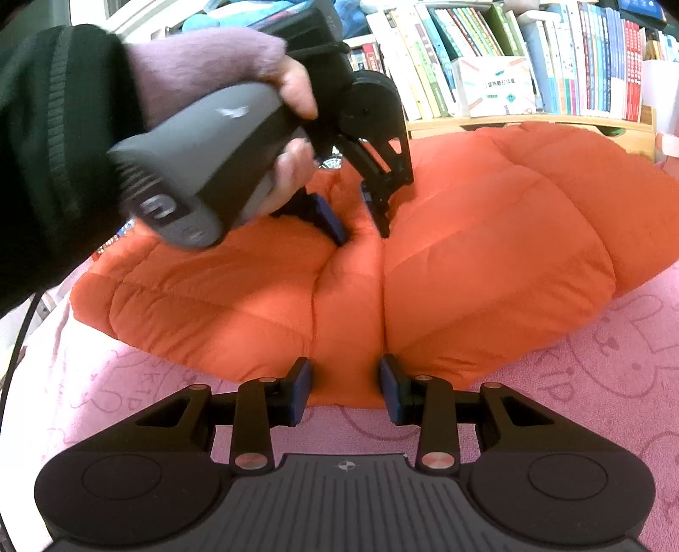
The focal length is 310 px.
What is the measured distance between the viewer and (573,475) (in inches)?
1.70

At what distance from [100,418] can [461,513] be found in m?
0.363

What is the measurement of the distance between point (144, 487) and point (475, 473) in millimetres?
62

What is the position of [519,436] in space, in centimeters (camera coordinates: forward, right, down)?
(6.0, 3.9, 3.3)

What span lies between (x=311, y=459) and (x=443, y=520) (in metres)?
0.029

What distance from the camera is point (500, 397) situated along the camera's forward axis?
80mm

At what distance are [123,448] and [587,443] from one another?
0.342ft

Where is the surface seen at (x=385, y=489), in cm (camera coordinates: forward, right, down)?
(4.8, 0.7, 3.5)

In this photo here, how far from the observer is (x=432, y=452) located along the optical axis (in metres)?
0.060

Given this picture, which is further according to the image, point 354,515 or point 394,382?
point 394,382

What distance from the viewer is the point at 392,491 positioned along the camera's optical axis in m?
0.048

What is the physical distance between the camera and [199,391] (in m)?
0.084

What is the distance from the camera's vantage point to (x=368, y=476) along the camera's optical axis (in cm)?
5.3

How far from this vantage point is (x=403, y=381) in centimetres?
10.1

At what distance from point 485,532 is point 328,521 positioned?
0.025 meters

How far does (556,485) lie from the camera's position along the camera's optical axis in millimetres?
42

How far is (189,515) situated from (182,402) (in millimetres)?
47

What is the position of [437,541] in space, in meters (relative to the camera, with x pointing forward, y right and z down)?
(0.035, 0.014, 0.037)

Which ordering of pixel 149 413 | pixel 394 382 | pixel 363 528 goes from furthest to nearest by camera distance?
pixel 394 382 > pixel 149 413 > pixel 363 528

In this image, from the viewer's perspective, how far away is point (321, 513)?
0.141 feet

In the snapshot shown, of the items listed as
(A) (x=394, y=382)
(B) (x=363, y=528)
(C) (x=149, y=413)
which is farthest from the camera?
(A) (x=394, y=382)

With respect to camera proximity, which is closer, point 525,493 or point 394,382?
point 525,493

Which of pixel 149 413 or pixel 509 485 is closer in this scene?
pixel 509 485
